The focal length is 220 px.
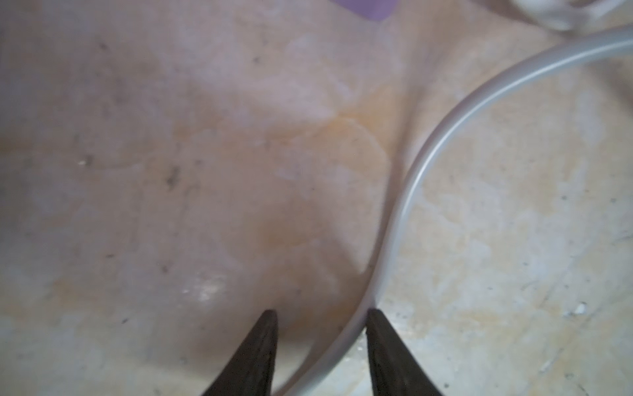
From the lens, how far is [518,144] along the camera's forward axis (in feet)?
0.351

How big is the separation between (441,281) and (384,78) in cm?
9.3

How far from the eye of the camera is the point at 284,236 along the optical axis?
9.6 cm

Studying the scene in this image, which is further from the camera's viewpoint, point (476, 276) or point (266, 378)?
point (476, 276)

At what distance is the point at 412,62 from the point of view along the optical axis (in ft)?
0.319

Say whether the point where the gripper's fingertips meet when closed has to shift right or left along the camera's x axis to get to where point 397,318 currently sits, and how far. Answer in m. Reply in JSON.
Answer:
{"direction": "right", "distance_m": 0.037}

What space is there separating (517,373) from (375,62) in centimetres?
16.5

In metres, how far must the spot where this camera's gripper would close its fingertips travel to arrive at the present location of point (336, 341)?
0.016

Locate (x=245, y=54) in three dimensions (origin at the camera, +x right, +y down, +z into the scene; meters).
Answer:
(-0.030, -0.053, 0.088)

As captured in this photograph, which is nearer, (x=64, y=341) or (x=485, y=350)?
(x=64, y=341)

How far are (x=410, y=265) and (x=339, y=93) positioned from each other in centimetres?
8.0

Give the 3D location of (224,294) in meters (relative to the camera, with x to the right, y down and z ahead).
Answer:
(-0.041, 0.039, 0.095)

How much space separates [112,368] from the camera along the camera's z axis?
3.60 inches

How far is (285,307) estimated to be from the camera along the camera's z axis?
9.9 cm

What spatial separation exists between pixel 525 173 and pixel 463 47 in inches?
2.52

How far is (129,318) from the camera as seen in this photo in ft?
0.298

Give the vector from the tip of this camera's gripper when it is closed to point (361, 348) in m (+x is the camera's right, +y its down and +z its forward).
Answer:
(0.020, 0.017, 0.010)

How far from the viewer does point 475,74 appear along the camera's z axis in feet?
0.332

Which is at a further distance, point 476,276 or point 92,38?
point 476,276

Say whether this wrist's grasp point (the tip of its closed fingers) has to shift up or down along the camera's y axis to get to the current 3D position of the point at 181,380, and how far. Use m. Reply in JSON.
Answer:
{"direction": "down", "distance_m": 0.024}

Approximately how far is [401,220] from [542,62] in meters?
0.097

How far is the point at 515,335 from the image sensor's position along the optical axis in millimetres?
116

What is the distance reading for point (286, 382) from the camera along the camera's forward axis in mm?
101

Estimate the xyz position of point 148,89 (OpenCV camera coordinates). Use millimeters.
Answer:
(-66, -38, 85)
